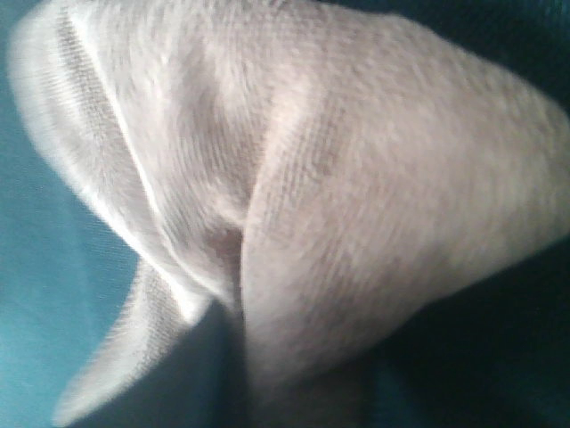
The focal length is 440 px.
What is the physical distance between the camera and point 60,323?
25.1cm

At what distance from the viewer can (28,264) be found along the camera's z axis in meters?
0.259

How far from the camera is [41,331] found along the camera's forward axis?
0.889 feet

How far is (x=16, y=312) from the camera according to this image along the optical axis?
29.1 cm

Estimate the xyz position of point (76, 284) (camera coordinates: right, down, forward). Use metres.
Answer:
(-0.105, 0.043, 0.226)

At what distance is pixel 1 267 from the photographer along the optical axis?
0.950 ft

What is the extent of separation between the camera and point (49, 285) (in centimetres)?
24.7

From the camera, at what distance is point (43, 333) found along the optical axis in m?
0.270

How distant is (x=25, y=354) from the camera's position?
0.982 feet

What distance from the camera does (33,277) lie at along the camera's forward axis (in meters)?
0.259
